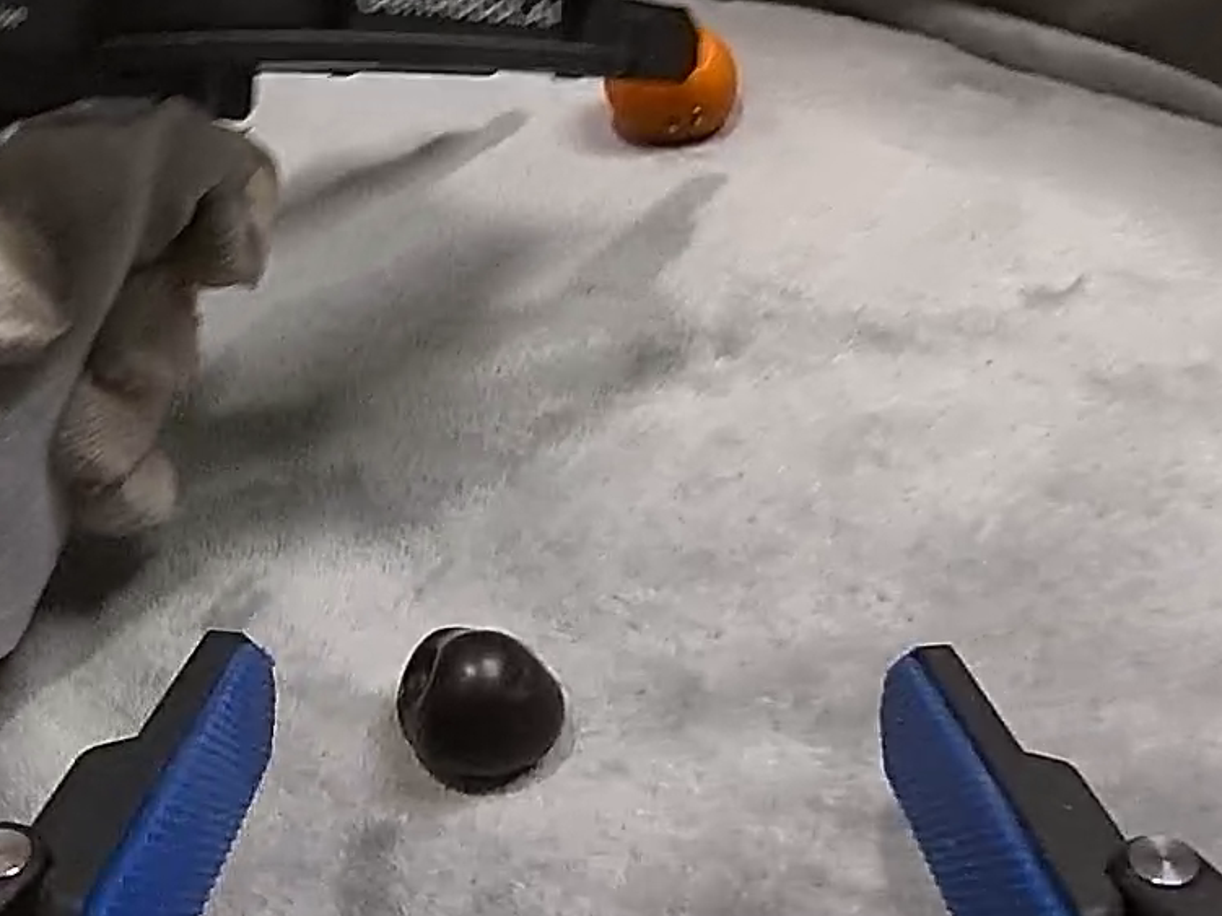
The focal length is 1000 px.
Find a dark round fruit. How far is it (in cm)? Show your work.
Location: (475, 698)
Edge pixels: (417, 649), (534, 766)
Size in pixels = sqrt((534 - 417)**2 + (766 - 649)**2) = 165 px
Actual size ~ 2.6 cm
Depth = focal length * actual size / size in pixels = 1000 * 2.6 / 165 = 15.8 cm
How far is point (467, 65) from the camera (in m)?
0.15
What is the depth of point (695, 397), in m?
0.21
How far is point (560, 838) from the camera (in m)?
0.14
